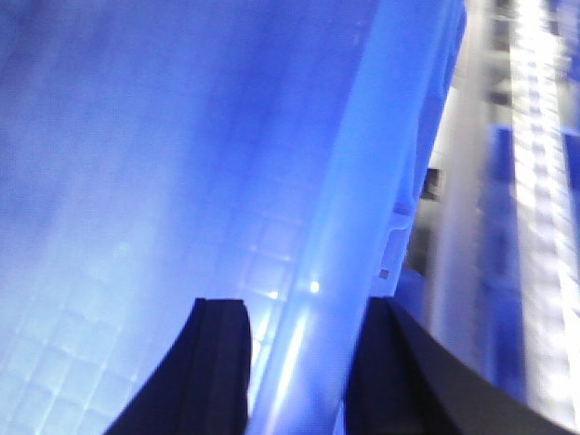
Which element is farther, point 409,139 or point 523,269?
point 523,269

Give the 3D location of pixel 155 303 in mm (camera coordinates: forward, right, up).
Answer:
(260, -75, -48)

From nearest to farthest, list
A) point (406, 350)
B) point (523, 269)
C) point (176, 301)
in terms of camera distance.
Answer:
point (406, 350), point (176, 301), point (523, 269)

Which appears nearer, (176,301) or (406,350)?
(406,350)

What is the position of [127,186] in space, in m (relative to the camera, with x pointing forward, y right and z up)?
(0.271, -0.095, 0.018)

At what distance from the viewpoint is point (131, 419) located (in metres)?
0.07

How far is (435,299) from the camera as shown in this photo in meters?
0.39

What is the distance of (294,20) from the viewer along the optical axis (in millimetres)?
309

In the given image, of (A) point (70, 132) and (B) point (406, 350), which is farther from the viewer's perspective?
(A) point (70, 132)

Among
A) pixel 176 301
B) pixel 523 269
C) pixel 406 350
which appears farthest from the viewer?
pixel 523 269

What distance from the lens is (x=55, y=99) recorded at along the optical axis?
0.31 m

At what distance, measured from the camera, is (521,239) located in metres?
0.42

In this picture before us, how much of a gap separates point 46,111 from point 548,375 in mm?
412

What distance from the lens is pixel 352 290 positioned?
0.10 m

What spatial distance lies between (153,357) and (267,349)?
0.234ft

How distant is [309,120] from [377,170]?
192mm

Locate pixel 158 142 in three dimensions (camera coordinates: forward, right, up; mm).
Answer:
(275, -79, 45)

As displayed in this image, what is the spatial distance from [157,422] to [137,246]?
20.4cm

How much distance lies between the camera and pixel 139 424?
0.228ft

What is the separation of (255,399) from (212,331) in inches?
0.62

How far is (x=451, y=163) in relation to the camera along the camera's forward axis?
18.39 inches

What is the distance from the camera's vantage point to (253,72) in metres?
0.29

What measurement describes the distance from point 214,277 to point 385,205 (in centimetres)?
15.6
